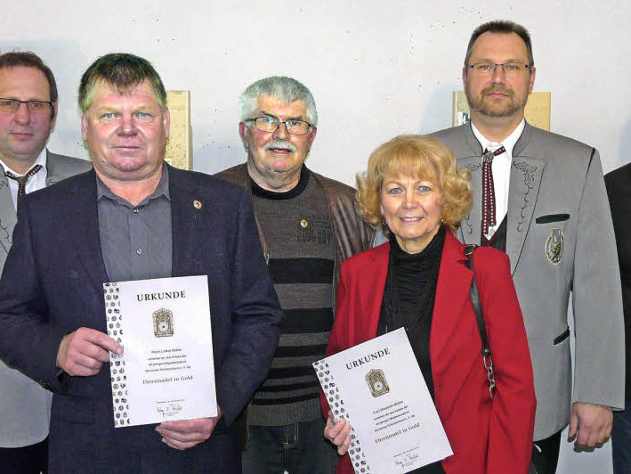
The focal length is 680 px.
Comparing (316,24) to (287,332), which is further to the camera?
(316,24)

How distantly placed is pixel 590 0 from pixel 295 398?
2.66 metres

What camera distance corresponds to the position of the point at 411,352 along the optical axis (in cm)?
207

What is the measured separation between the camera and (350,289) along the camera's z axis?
2.32m

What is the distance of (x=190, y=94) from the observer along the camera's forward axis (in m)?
3.61

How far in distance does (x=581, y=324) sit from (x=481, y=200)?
0.66m

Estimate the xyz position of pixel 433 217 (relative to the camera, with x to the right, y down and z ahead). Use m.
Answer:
(0.39, -0.06, 2.24)

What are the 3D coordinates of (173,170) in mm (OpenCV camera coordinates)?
(-456, -213, 2195)

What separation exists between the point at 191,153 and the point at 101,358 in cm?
190

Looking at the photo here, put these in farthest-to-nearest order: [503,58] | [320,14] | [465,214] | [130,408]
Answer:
[320,14] → [503,58] → [465,214] → [130,408]

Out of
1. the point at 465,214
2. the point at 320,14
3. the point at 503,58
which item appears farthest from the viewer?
the point at 320,14

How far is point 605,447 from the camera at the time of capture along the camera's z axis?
380 centimetres

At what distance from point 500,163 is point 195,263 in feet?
4.62

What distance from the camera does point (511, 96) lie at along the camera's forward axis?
275 centimetres

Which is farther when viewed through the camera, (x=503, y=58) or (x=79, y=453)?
(x=503, y=58)

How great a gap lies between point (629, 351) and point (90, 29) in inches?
122

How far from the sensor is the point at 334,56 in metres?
3.63

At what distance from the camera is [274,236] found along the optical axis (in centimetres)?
276

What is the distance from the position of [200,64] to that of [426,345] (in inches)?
85.6

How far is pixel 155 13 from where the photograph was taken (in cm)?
361

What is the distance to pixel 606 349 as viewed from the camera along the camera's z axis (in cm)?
271

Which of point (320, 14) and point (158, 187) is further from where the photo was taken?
point (320, 14)

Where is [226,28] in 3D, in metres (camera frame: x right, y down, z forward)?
(-0.47, -1.11, 3.61)
